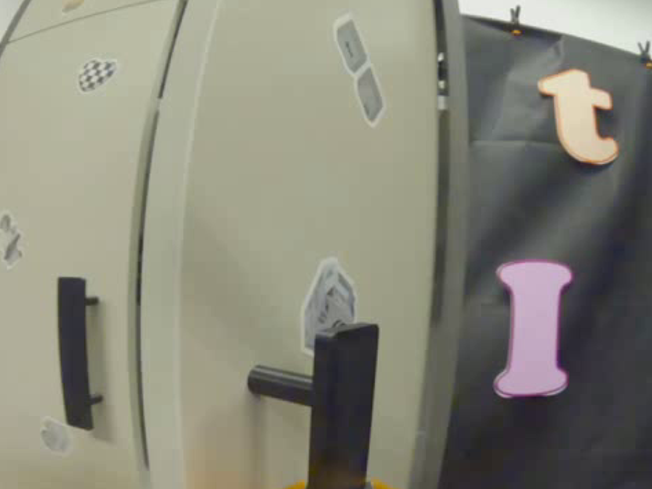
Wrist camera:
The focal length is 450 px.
From the lens, the point at (6, 307) is about 0.155 metres away.
From the lens, the point at (22, 310) is about 0.153 metres away.
The straight-line distance between the point at (532, 342) and the point at (473, 21) is 0.369 metres.
From the point at (72, 409) to the point at (498, 418) it is 0.334 metres.
The Euclidean distance from the point at (6, 307) to the point at (3, 68) measures 0.149 metres.
Comparing the point at (498, 418) and the point at (72, 409), the smaller distance from the camera belongs to the point at (72, 409).
Seen from the camera, the point at (473, 21) lies further off than the point at (3, 68) by about 0.221 metres.
